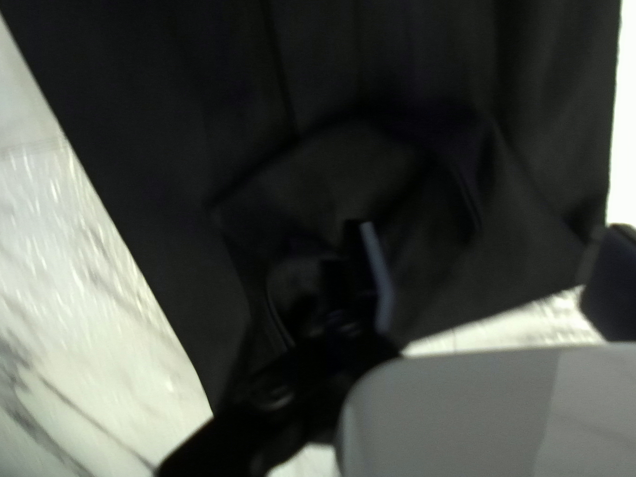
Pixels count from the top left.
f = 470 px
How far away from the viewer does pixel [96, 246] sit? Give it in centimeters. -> Pixel [96, 246] sits about 23.2 cm away.
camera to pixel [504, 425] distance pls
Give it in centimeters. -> About 7.2 cm from the camera.
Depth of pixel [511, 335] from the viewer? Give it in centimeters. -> Looks like 25.9 cm.
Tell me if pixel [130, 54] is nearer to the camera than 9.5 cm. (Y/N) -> N.
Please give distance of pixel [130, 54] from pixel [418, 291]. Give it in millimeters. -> Around 162 mm.
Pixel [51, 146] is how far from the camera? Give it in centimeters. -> Close to 20.4 cm.
